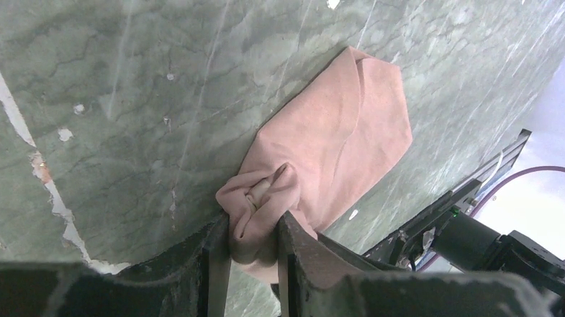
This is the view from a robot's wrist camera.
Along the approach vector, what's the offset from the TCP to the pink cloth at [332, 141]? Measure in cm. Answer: Approximately 3.4 cm
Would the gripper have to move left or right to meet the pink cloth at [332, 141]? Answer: Right
